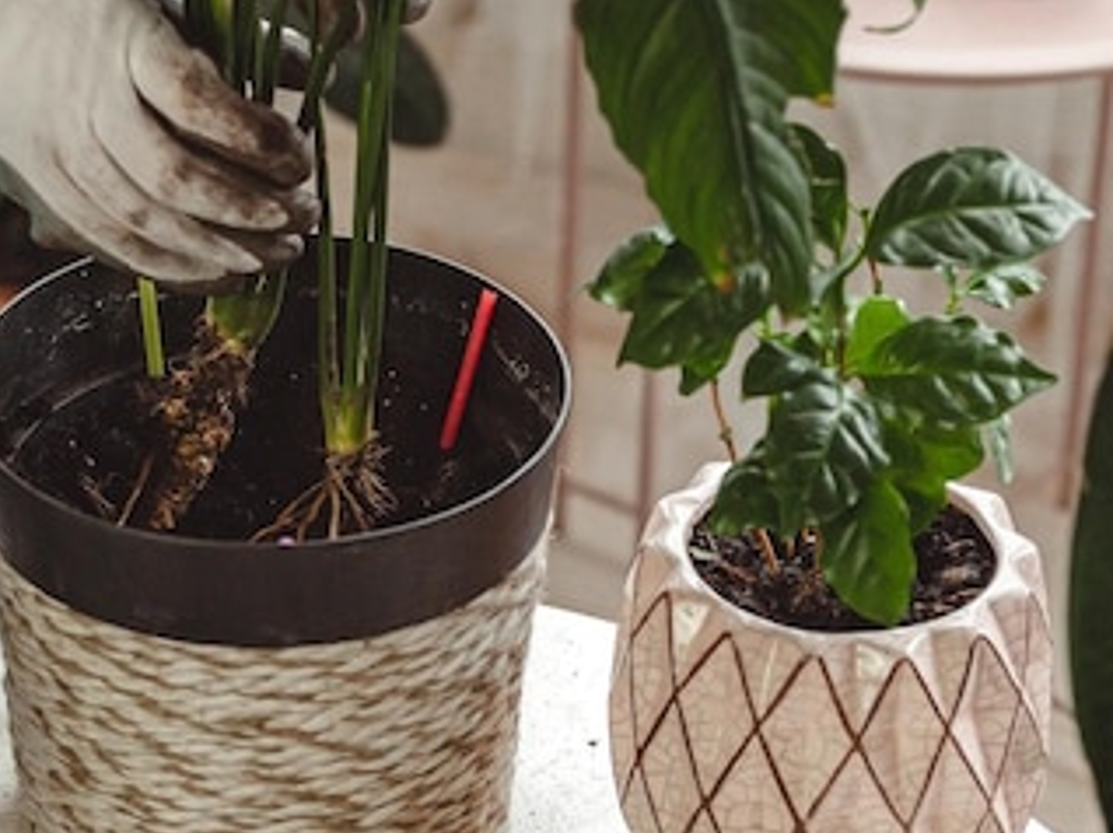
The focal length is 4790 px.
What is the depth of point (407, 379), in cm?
172.8
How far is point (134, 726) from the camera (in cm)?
162.2
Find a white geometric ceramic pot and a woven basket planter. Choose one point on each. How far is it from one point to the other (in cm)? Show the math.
White geometric ceramic pot: at (831, 736), depth ≈ 160.4 cm
Woven basket planter: at (267, 652), depth ≈ 158.8 cm
Difference in the image plane ≈ 19.0 cm
Depth difference = 160.4 − 158.8 = 1.6 cm
Straight-line distance = √(difference in the image plane² + depth difference²) = √(19.0² + 1.6²) = 19.1 cm
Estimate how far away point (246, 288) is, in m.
1.68
